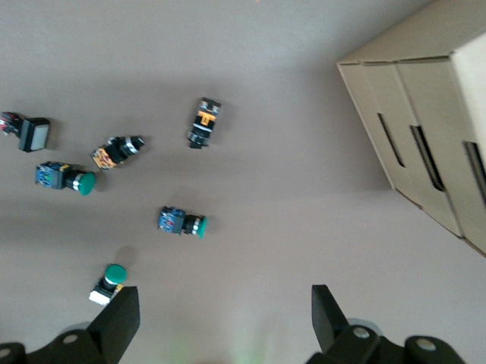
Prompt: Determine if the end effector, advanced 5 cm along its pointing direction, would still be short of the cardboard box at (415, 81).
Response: yes

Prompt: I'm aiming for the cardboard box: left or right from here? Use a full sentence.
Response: To bring the tool in line with the cardboard box, nudge it right.

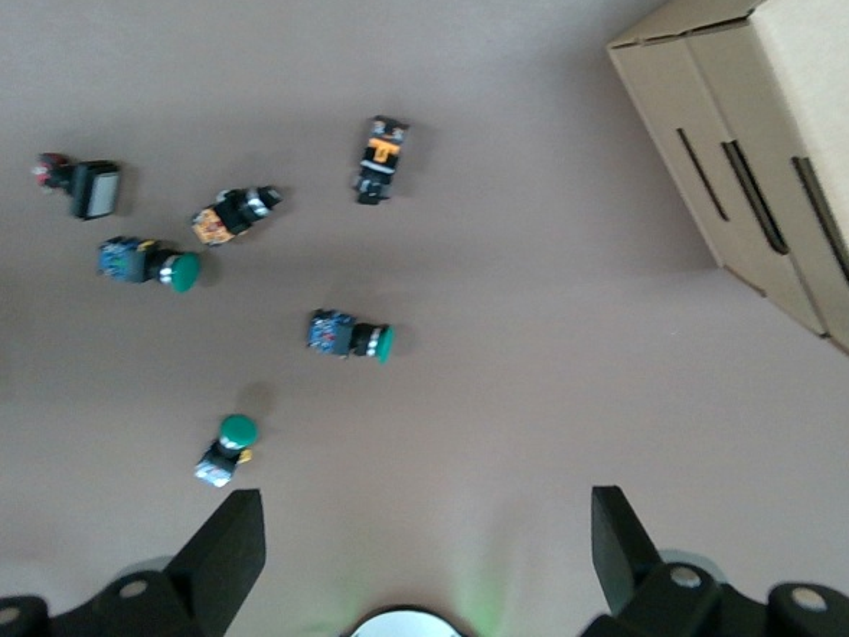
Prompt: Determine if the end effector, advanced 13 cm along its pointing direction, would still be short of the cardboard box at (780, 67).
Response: no

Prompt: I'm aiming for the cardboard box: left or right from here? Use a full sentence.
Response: To bring the tool in line with the cardboard box, nudge it right.

